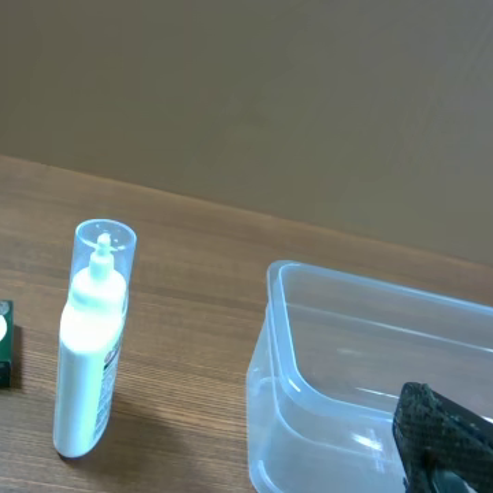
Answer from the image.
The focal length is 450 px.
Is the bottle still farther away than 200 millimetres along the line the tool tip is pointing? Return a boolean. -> False
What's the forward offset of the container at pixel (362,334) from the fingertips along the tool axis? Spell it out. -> One hundred ninety-six millimetres
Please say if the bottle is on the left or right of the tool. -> Left
